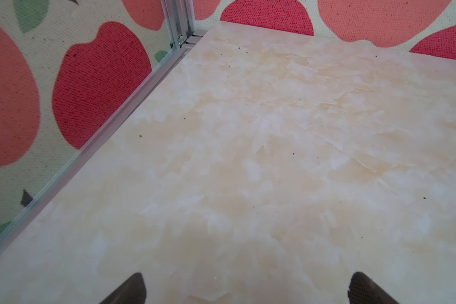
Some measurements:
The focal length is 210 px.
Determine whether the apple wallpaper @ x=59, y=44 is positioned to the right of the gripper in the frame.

No.

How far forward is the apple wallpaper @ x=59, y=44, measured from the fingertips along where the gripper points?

Looks like 19.7 centimeters.

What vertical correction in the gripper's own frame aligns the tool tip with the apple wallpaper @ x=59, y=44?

You'd move 9.3 centimeters up.

